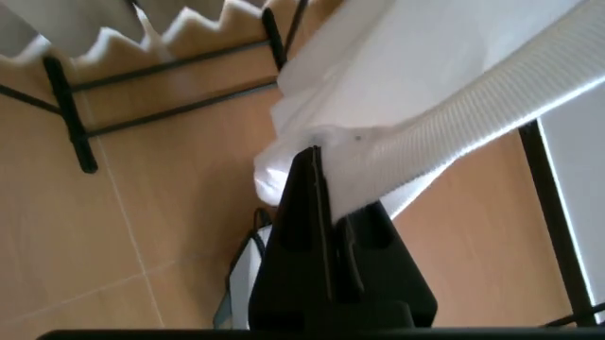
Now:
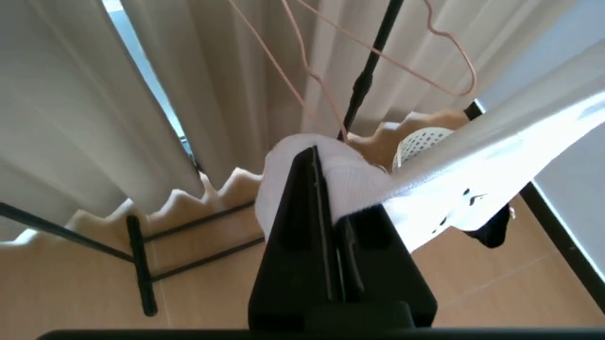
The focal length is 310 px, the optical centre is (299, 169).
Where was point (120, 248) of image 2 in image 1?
[41, 97]
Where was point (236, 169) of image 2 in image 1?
[185, 10]
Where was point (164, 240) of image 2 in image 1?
[98, 91]
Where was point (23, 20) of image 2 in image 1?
out of view
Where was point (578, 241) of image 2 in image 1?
[544, 129]
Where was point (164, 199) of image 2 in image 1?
[92, 40]
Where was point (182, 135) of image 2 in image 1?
out of view
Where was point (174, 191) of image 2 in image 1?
[103, 30]
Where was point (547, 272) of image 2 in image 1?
[505, 157]
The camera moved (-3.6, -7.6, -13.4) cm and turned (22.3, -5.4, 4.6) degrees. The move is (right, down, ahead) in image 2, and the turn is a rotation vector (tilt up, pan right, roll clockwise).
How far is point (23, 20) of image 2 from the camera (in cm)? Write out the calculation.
In image 1: out of view, so can't triangulate
Estimated depth: about 51.3 cm
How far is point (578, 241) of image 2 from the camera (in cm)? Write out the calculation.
In image 1: (544, 129)
Lens distortion: small
With the camera's turn undone = (544, 129) rotated by (-22.3, 5.4, -4.6) degrees = (600, 230)
Disparity in x = 600 - 578 = 22 px
Pixels from centre = 600 - 299 = 301 px
Depth = (focal length * move right - pixels from centre * move ahead) / disparity = (310 * (-3.6) - 301 * (-13.4)) / 22 = (-1116 - (-4033.4)) / 22 = 2917.4 / 22 = 132.6 cm
